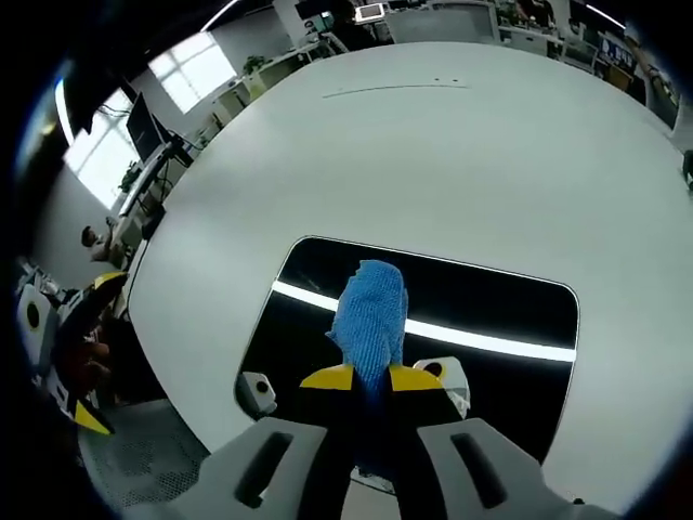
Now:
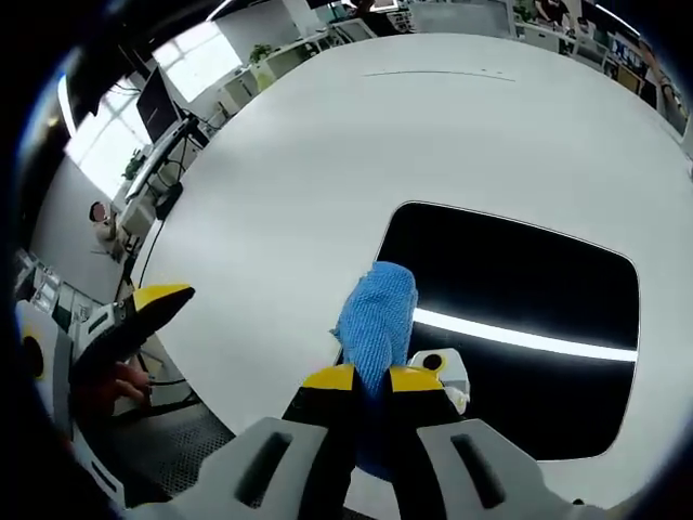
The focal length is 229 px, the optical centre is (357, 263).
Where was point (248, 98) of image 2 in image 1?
[240, 109]
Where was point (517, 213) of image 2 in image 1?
[409, 238]
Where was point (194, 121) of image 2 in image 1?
[178, 143]
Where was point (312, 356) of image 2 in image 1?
[226, 363]
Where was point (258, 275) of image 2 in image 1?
[201, 296]
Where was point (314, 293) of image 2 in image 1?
[231, 312]
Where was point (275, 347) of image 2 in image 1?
[206, 353]
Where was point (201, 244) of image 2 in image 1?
[171, 266]
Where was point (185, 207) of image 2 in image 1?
[164, 229]
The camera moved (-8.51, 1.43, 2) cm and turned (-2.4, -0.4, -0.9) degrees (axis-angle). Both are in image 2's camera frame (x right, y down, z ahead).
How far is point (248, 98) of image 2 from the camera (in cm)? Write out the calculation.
Same point in image 1: (240, 109)
Lens distortion: too large to triangulate
Estimated depth ≈ 297.6 cm
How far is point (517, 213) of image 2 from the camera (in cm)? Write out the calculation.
Same point in image 1: (409, 238)
Lens distortion: too large to triangulate
Estimated depth ≈ 14.4 cm
